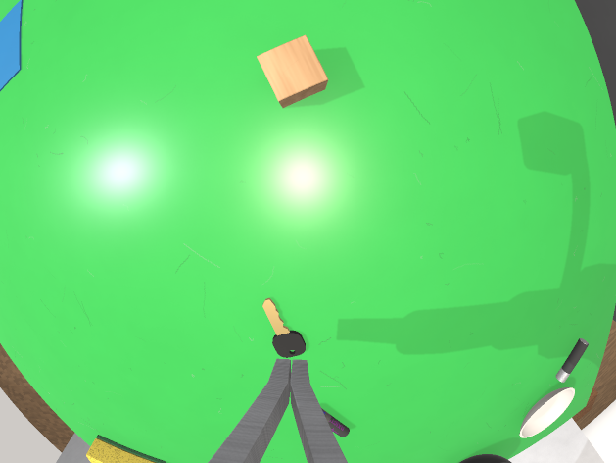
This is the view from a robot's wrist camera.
Query: From the camera, how far is the cube at (293,71), in centimetres?
Result: Approximately 11.1 cm.
Query: camera to the point at (281,283) distance pls
(in centimetres)
Result: Looks like 16.6 cm.
Query: Find the distance between the point at (59,220) and the camera. (in centimetres)
Result: I'd estimate 15.4 cm.
Query: What is the direct line distance between the key at (283,334) and the cube at (293,71), in centimetres?
Result: Close to 14.8 cm.
Query: What distance separates the bowl at (546,411) from the camera, in centimetres?
Result: About 22.2 cm from the camera.
Query: The point at (413,69) or the key at (283,334): which one is nearer the camera?
Result: The point at (413,69), by the look of it.
Query: Tell me how far into the scene the point at (305,313) sits, measured from the camera. (in centimetres)
Result: It's about 17.2 cm away.
Query: I want to know how far the battery at (336,425) is from the camera. (in centimetres)
Result: Somewhere near 19.5 cm.
